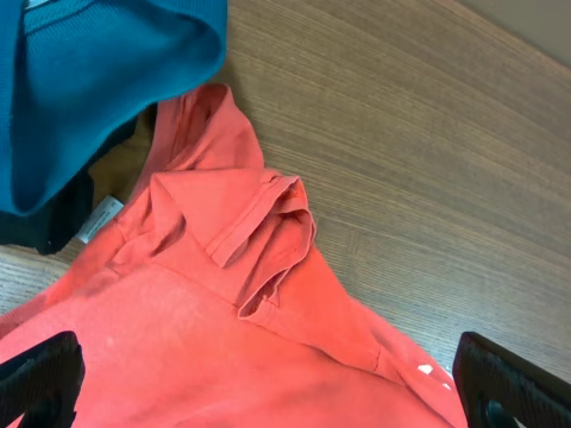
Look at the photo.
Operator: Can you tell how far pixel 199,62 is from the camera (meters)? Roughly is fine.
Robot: About 0.19 m.
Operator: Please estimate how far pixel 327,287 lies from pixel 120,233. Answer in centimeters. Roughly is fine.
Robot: About 14 cm.
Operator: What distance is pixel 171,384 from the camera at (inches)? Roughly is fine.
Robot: About 9 in.
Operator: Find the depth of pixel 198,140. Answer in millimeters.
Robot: About 264 mm.
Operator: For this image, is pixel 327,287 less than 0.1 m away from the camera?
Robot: Nope.
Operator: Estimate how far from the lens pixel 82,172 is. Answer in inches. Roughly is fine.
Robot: About 8 in.
